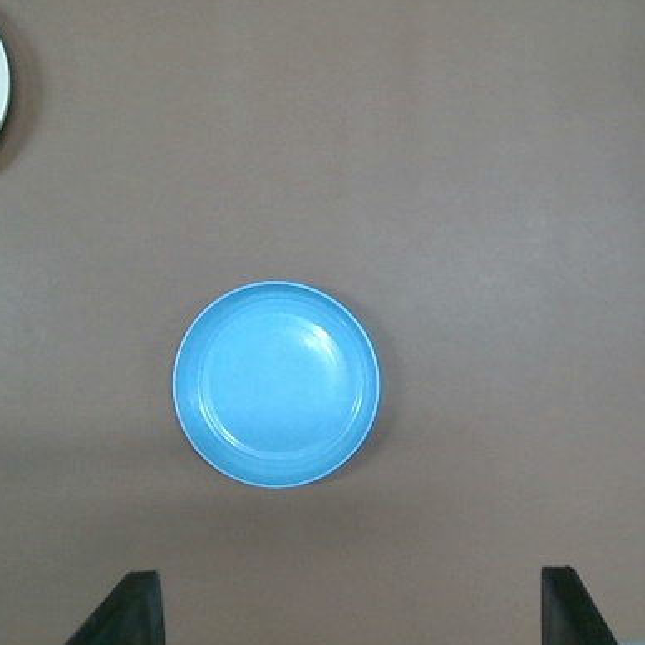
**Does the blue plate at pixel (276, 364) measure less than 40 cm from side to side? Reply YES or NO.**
YES

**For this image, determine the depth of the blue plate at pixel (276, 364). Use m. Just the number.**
0.630

